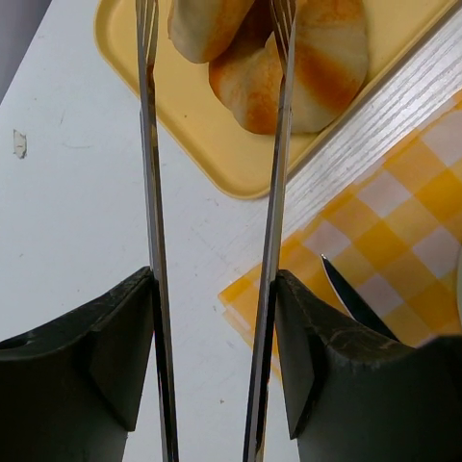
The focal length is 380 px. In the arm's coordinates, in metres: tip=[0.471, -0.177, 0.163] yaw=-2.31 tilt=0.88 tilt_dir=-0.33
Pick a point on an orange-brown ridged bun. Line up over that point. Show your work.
Orange-brown ridged bun: pixel (202, 26)
Where the gripper would land: (304, 241)
Offset right in the picture ≈ -0.042 m
Offset up in the picture ≈ 0.127 m
Picture right, in the arm's axes = (cos(yaw), sin(yaw)) = (cos(-2.31), sin(-2.31)) = (-0.674, -0.739)
Picture up, in the arm's axes = (-sin(yaw), cos(yaw)) = (0.739, -0.674)
Move = offset right × picture right + offset up × picture up = -0.042 × (-0.674, -0.739) + 0.127 × (0.739, -0.674) = (0.122, -0.055) m
New position = tip + move = (0.471, -0.177) + (0.122, -0.055) = (0.593, -0.232) m
Length of the move = √(0.122² + (-0.055)²) = 0.134 m
Lined up before moving (within 0.02 m)? 0.134 ≥ 0.02, so no
